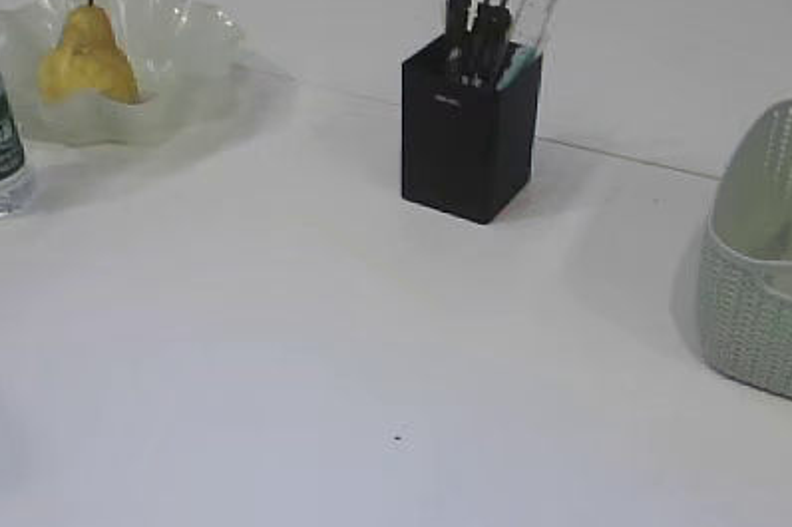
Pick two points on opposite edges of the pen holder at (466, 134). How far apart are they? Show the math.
Physical size ≈ 9.5 cm
Edges: (402, 123), (532, 138)
Size in the image = √((532 − 402)² + (138 − 123)²) = 131 px
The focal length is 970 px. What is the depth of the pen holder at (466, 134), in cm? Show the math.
Distance = focal length × physical size / size in the image = 970 × 9.5 / 131 = 70.3 cm
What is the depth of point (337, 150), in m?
0.767
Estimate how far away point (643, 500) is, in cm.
50.8
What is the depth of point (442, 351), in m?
0.592
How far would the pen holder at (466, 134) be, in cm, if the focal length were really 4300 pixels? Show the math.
Distance = focal length × physical size / size in the image = 4300 × 9.5 / 131 = 311.8 cm
